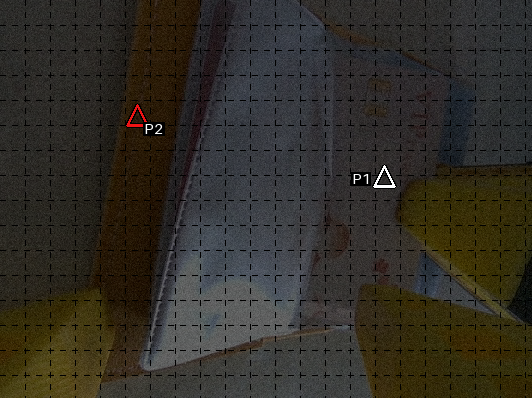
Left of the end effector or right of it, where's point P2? Left.
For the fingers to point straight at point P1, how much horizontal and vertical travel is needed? Right: 5.2cm, then up: 0.9cm.
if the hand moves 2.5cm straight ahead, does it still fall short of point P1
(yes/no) Yes.
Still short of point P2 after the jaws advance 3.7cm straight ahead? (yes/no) No.
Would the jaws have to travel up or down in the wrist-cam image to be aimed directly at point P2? Up.
